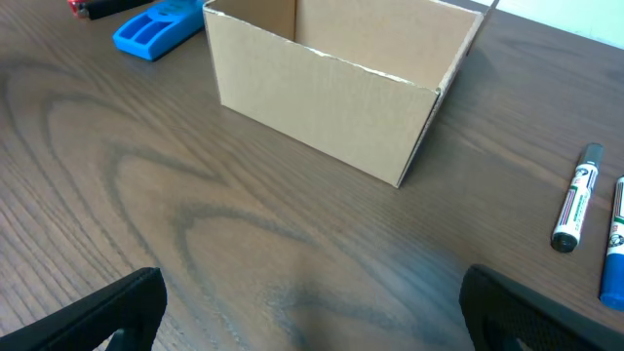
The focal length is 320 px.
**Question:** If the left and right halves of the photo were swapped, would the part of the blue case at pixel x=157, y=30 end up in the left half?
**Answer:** no

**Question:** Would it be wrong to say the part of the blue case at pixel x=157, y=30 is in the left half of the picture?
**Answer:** no

